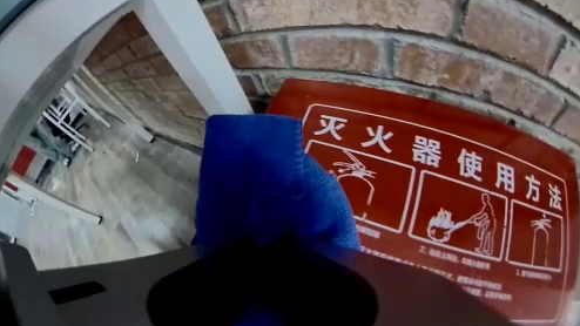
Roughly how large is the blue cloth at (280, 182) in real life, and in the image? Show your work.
Physical size: about 9.2 cm
Endpoints: (200, 182), (337, 182)
Size in the image = 337 - 200 = 137 px
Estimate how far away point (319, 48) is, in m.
0.188
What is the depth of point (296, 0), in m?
0.152
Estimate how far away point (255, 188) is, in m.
0.109
